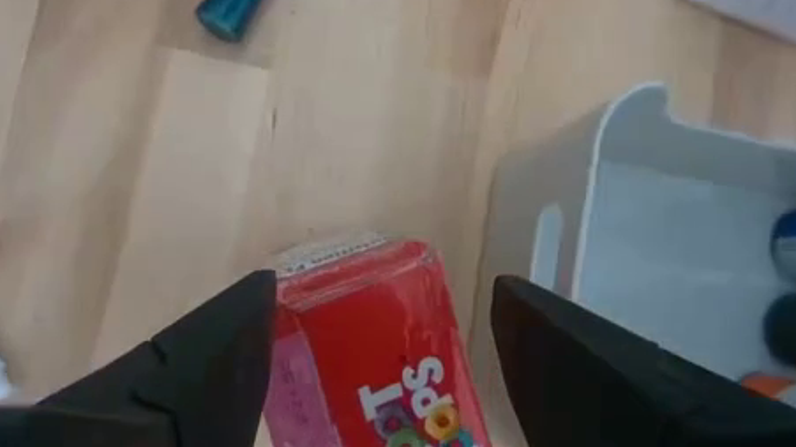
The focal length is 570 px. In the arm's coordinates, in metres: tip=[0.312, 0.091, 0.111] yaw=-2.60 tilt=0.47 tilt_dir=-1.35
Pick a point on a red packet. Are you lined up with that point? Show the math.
Red packet: at (371, 410)
Going straight down, the gripper lands at: (390, 291)
Offset right in the picture ≈ -0.004 m
Offset up in the picture ≈ -0.023 m
Picture right, in the arm's axes = (cos(yaw), sin(yaw)) = (cos(-2.60), sin(-2.60)) = (-0.857, -0.516)
Picture up, in the arm's axes = (-sin(yaw), cos(yaw)) = (0.516, -0.857)
Move = offset right · picture right + offset up · picture up = -0.004 · (-0.857, -0.516) + (-0.023) · (0.516, -0.857) = (-0.008, 0.022) m
New position = tip + move = (0.312, 0.091) + (-0.008, 0.022) = (0.304, 0.113) m
Length of the move = √((-0.008)² + 0.022²) = 0.023 m
Lined up (within 0.02 m)? 0.023 ≥ 0.02, so no
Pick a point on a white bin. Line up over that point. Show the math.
White bin: at (638, 204)
Going straight down, the gripper lands at: (390, 291)
Offset right in the picture ≈ 0.143 m
Offset up in the picture ≈ 0.027 m
Picture right, in the arm's axes = (cos(yaw), sin(yaw)) = (cos(-2.60), sin(-2.60)) = (-0.857, -0.516)
Picture up, in the arm's axes = (-sin(yaw), cos(yaw)) = (0.516, -0.857)
Move = offset right · picture right + offset up · picture up = 0.143 · (-0.857, -0.516) + 0.027 · (0.516, -0.857) = (-0.109, -0.097) m
New position = tip + move = (0.312, 0.091) + (-0.109, -0.097) = (0.203, -0.006) m
Length of the move = √((-0.109)² + (-0.097)²) = 0.146 m
Lined up to begin with (within 0.02 m)? 0.146 ≥ 0.02, so no
